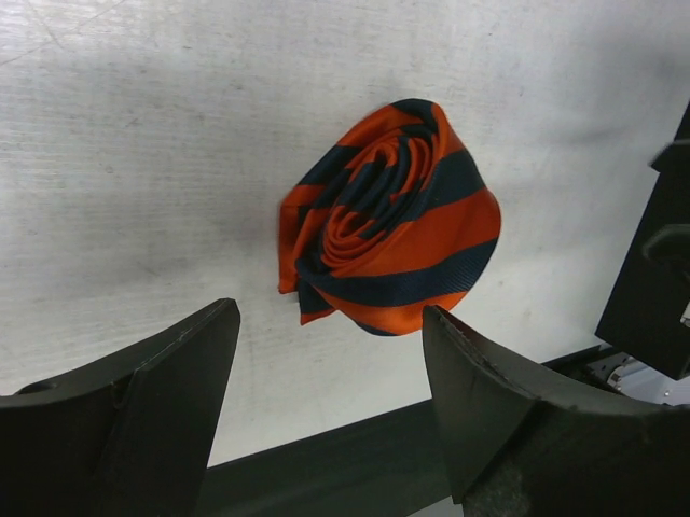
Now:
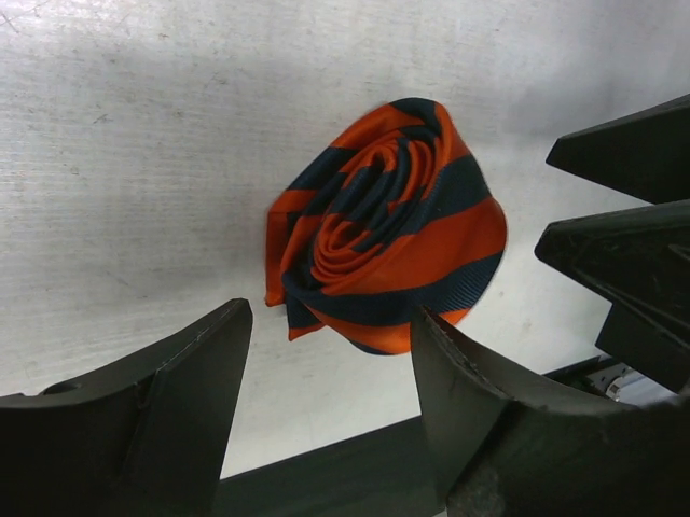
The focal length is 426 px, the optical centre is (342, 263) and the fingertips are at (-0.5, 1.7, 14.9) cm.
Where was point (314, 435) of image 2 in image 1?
[324, 418]
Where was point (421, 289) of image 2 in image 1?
[421, 271]
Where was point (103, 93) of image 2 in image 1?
[134, 100]
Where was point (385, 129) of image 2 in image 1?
[387, 128]
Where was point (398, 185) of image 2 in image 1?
[399, 179]
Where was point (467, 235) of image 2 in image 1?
[463, 222]
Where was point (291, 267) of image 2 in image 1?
[302, 255]
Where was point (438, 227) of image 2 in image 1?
[435, 215]
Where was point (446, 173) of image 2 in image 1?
[443, 166]
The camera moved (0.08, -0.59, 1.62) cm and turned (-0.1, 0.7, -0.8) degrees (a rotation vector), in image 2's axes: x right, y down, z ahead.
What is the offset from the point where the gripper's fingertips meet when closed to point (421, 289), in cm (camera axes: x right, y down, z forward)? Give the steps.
Same point in image 1: (421, 271)
Lens distortion: small
With the camera's turn undone = (421, 271) rotated by (0.1, -0.7, 0.8) degrees = (416, 271)
Shift in y = 271 − 289 = -18 px
Pixels from centre = 271 − 263 = 8 px
Depth = (focal length × move down − pixels from centre × move ahead) ÷ shift = (426 × (-0.59) − 8 × 1.62) ÷ (-18) = (-251.34 − 12.96) ÷ (-18) = -264.3 ÷ (-18) = 14.7 cm
Right of the camera = (x − centre x) × depth ÷ focal length = (421 − 342) × 14.7 ÷ 426 = 2.7 cm
Down from the camera = (y − centre y) × depth ÷ focal length = (289 − 263) × 14.7 ÷ 426 = 0.9 cm
From the fingertips = (right, down, depth) − fingertips = (2.7, 0.9, 14.7) − (-0.5, 1.7, 14.9) = (3.2, -0.8, -0.2) cm
Between the fingers? maybe
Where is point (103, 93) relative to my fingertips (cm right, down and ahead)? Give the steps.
Same point in image 1: (134, 100)
Lens distortion: small
With the camera's turn undone = (134, 100) rotated by (0.1, -0.7, 0.8) degrees = (130, 95)
Shift in x = 130 − 103 = 27 px
Pixels from centre = 130 − 342 = -212 px
Depth = (focal length × move right − pixels from centre × move ahead) ÷ shift = (426 × 0.08 − (-212) × 1.62) ÷ 27 = (34.08 − (-343.44)) ÷ 27 = 377.52 ÷ 27 = 14.0 cm
Right of the camera ≈ -8.0 cm
Down from the camera ≈ -5.7 cm
From the fingertips = (right, down, depth) − fingertips = (-8.0, -5.7, 14.0) − (-0.5, 1.7, 14.9) = (-7.5, -7.4, -0.9) cm
Between the fingers? no
